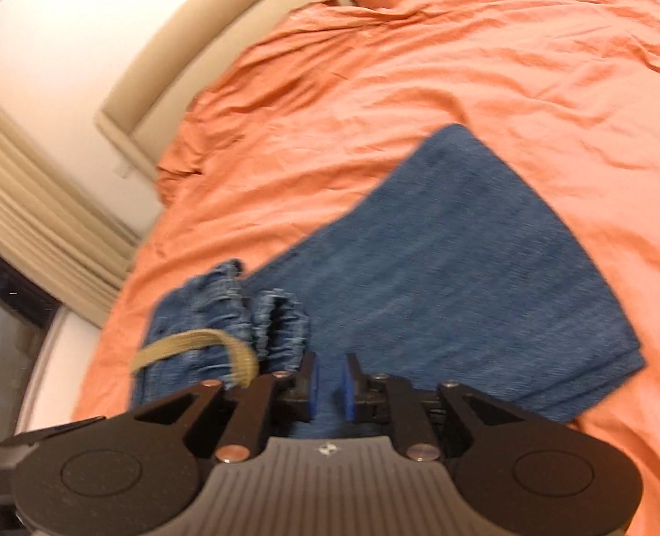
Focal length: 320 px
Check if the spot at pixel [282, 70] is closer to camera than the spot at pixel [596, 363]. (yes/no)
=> no
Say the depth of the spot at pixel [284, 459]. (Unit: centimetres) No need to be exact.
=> I'd estimate 5 centimetres.
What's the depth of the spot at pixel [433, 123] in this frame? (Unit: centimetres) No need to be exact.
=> Estimated at 31 centimetres.
